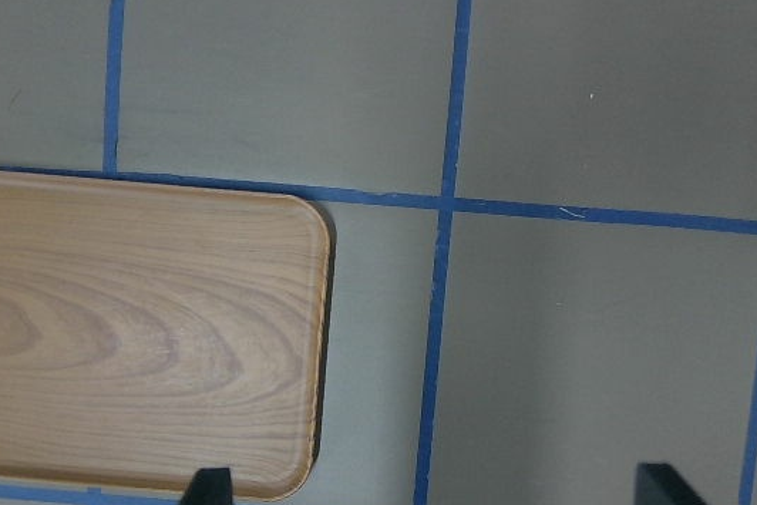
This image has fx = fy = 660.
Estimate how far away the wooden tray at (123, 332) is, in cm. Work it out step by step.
True span ≈ 22.5 cm
Edges: (102, 483), (128, 183)
Span in pixels = √((128 − 102)² + (483 − 183)²) = 301 px
Distance from the camera = focal length × true span ÷ span in pixels = 660 × 22.5 ÷ 301 = 49.3 cm
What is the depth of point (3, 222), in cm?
47.8
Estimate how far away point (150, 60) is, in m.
0.47
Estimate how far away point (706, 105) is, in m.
0.47
